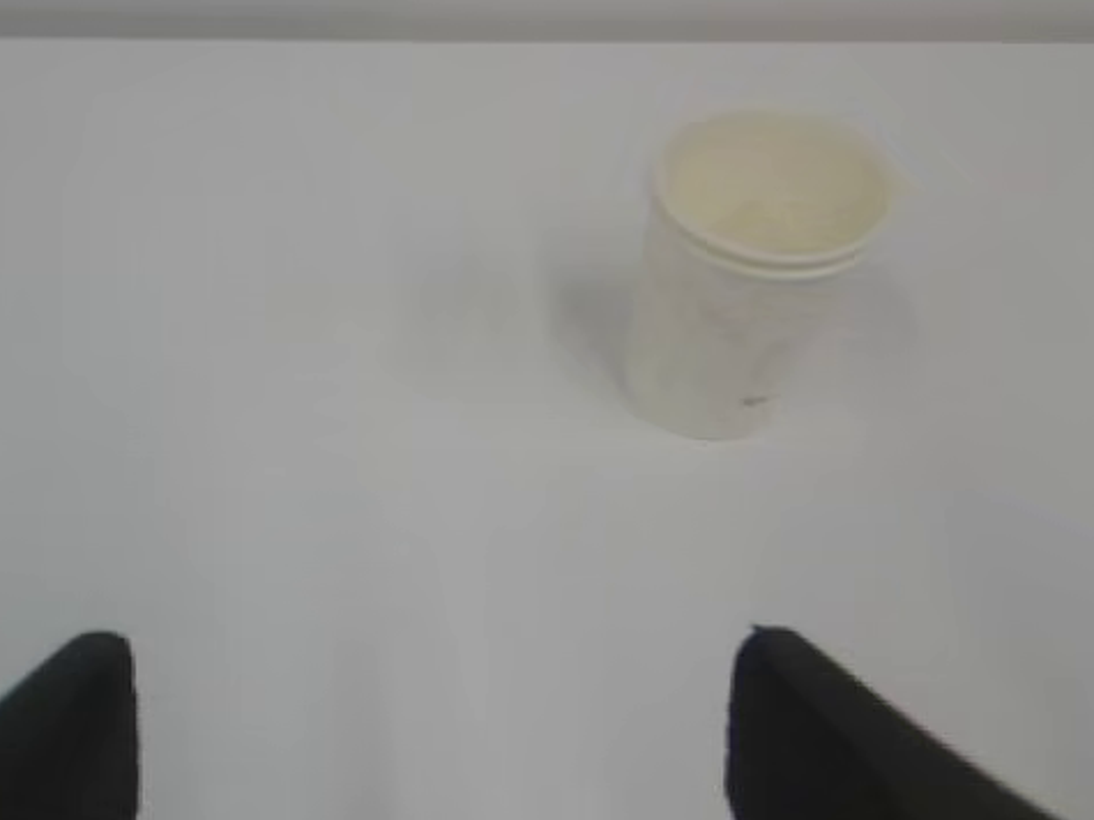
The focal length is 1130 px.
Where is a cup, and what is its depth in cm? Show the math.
Pixel: (768, 199)
Edges: (641, 412), (813, 118)
Apparent size = √((813 - 641)² + (412 - 118)²) = 341 px
Real size ≈ 10.8 cm
Depth = focal length × real size / apparent size = 1130 × 10.8 / 341 = 35.8 cm
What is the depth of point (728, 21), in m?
0.571
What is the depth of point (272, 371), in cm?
39.3
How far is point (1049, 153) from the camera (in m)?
0.504
